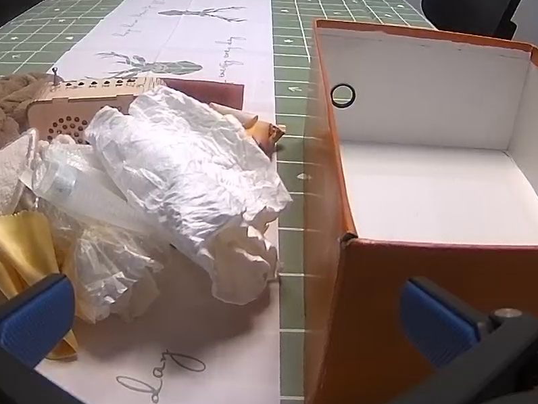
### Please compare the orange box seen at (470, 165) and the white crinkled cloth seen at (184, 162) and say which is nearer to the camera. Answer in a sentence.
Comparing how far the orange box seen at (470, 165) and the white crinkled cloth seen at (184, 162) are from the camera, the nearer is the white crinkled cloth.

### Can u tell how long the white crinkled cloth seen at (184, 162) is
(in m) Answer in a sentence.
The longest side of the white crinkled cloth seen at (184, 162) is approximately 0.13 m.

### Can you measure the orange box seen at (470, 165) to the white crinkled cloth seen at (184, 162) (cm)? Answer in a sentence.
From the orange box seen at (470, 165) to the white crinkled cloth seen at (184, 162) it is 30 cm.

